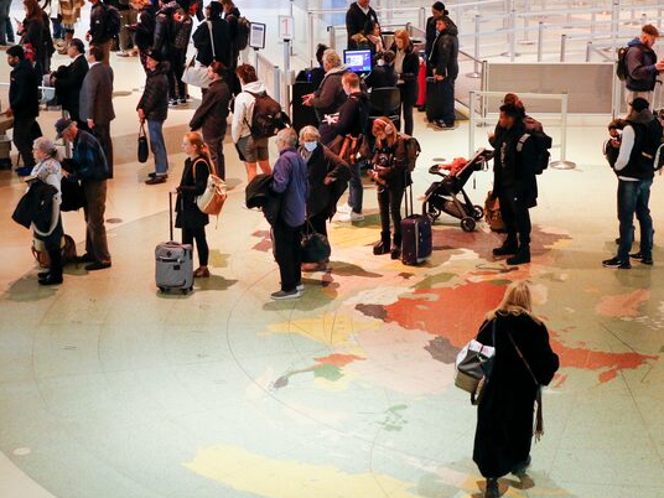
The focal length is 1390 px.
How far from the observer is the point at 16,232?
13.5 meters

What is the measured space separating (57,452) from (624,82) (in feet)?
36.9

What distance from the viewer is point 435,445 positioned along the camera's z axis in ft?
28.8

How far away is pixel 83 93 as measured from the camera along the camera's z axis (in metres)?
14.4

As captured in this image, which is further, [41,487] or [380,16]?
[380,16]

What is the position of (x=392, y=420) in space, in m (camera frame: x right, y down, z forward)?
(0.39, 1.13, 9.15)

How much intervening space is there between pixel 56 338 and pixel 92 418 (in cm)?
158

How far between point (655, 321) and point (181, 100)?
402 inches

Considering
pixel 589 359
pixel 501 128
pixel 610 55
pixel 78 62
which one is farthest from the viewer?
pixel 610 55

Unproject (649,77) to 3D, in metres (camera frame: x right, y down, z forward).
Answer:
(3.81, -2.06, 16.75)

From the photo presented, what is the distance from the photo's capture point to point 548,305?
37.1 feet

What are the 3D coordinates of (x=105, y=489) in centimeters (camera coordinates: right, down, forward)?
(-134, 143, 824)

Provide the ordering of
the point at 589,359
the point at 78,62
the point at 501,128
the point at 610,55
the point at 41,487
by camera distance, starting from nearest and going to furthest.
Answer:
the point at 41,487 < the point at 589,359 < the point at 501,128 < the point at 78,62 < the point at 610,55

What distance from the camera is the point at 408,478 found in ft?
27.4

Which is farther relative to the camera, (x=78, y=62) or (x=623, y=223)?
(x=78, y=62)

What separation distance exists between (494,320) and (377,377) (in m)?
2.15

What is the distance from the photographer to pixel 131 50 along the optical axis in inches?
924

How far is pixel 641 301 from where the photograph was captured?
11398 millimetres

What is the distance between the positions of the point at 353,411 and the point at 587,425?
5.03 feet

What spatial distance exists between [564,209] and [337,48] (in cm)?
846

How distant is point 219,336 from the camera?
10698 mm

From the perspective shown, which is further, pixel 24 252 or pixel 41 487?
pixel 24 252

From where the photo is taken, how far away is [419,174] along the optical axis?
1575cm
